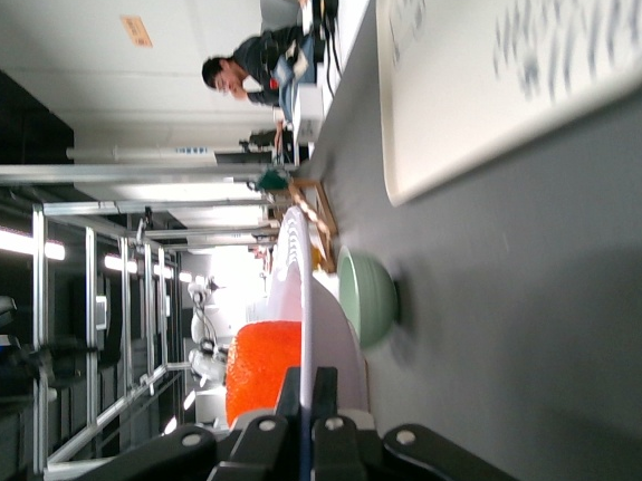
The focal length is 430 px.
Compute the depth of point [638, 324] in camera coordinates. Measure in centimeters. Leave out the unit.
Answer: 18.1
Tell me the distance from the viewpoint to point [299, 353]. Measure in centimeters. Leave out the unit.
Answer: 20.3
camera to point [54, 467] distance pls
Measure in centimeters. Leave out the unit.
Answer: 187.7
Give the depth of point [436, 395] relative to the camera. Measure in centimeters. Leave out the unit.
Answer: 41.1
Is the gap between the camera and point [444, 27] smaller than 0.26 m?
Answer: No.
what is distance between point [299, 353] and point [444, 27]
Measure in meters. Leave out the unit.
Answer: 0.302
